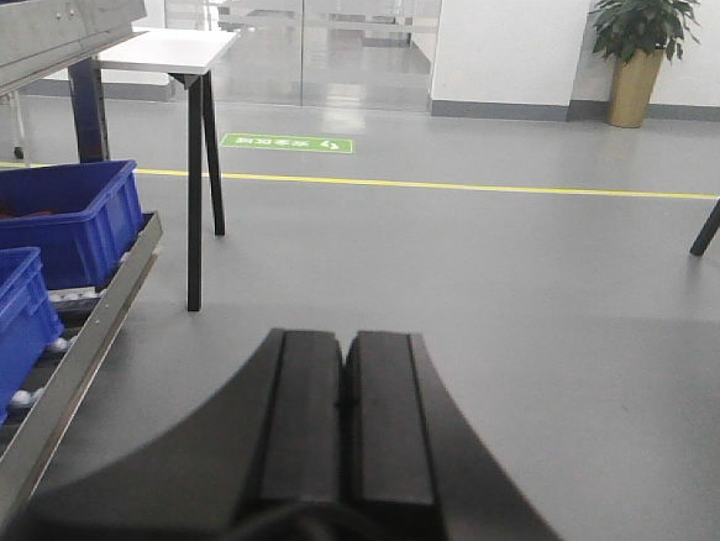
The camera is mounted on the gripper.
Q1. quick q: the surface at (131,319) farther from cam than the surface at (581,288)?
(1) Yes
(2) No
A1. (2)

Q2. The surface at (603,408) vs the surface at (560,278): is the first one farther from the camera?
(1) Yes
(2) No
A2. (2)

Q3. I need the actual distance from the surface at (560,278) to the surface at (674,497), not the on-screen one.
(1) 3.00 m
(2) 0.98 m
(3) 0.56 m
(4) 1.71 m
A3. (2)

